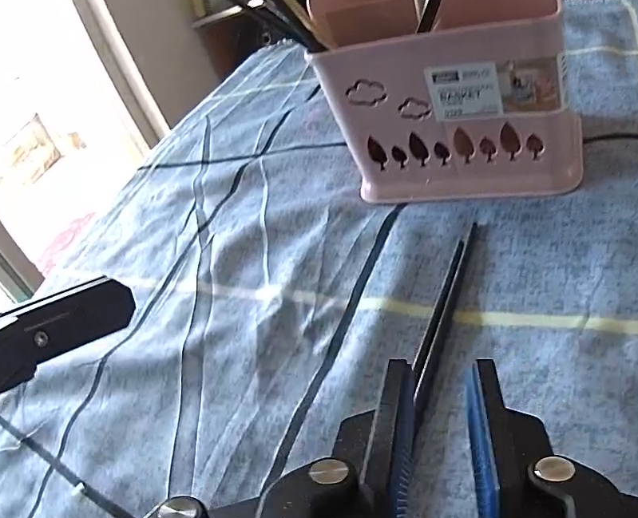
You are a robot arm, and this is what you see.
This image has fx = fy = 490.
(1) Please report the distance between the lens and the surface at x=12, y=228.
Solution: 307.9 centimeters.
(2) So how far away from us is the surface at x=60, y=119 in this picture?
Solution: 339.7 centimeters.
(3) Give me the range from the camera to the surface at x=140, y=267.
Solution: 38.9 centimeters.
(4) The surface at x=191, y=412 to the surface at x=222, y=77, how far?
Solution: 159.8 centimeters.
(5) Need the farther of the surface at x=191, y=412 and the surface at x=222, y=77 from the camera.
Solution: The surface at x=222, y=77.
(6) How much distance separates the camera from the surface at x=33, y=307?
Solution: 14.7 centimeters.
